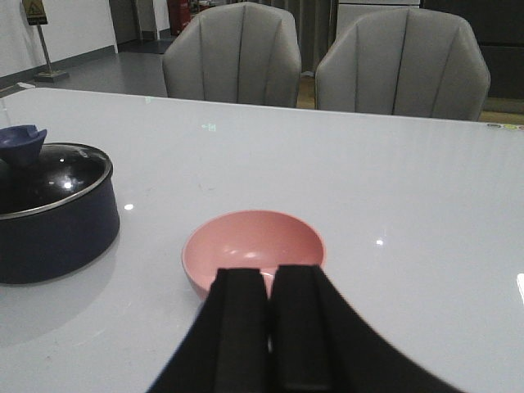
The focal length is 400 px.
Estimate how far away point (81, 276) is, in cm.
43.8
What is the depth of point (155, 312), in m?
0.392
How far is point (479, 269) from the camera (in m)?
0.440
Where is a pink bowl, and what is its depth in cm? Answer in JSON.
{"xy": [254, 241], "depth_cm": 43.5}
